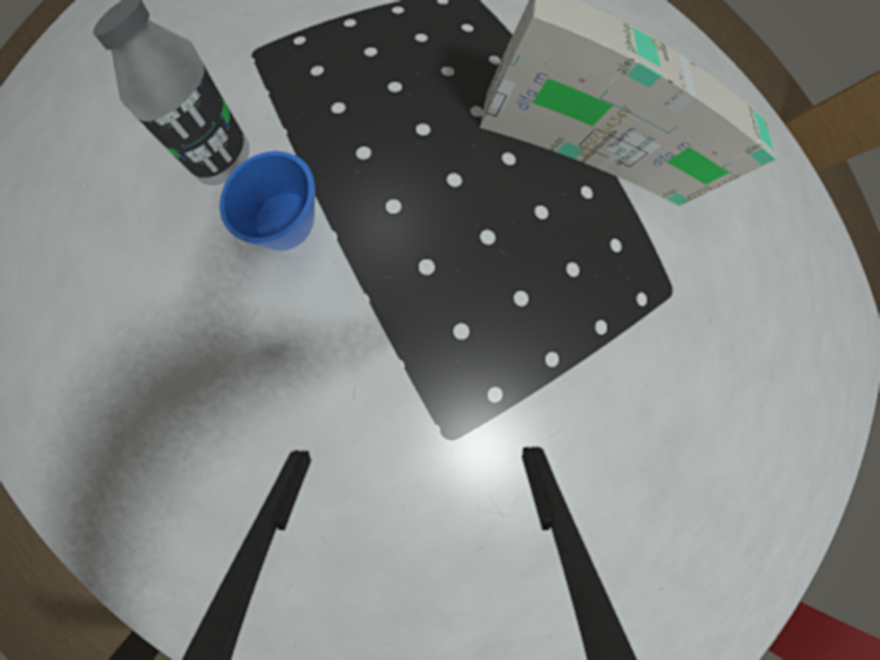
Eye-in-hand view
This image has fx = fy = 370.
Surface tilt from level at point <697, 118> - 90°
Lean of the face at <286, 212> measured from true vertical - 90°
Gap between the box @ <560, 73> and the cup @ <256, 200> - 14.9 centimeters
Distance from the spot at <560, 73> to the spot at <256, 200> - 23.6 centimeters
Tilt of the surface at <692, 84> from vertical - 89°
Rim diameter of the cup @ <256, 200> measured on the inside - 6.0 centimeters
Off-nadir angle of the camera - 9°
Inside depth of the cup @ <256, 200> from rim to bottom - 4.7 centimeters
